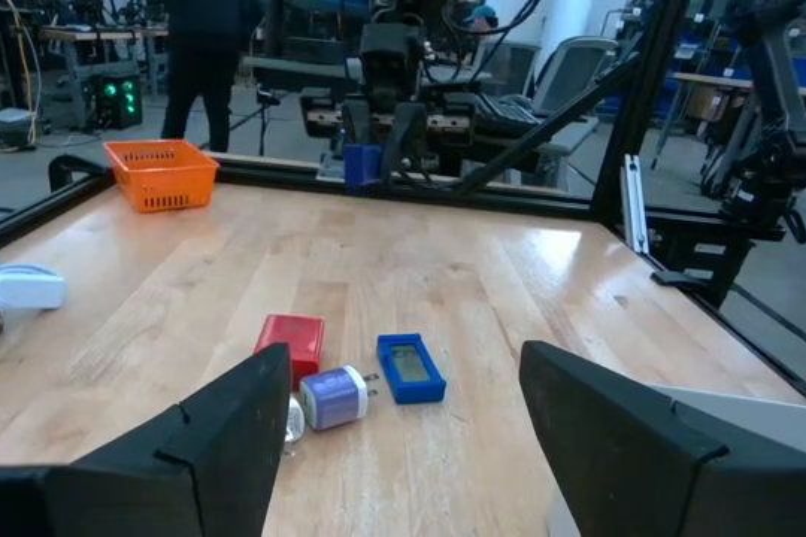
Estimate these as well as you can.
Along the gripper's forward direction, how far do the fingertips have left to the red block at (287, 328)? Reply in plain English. Looking down the gripper's axis, the fingertips are behind the red block at (287, 328) by 9 inches.
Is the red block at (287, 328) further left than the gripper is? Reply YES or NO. YES
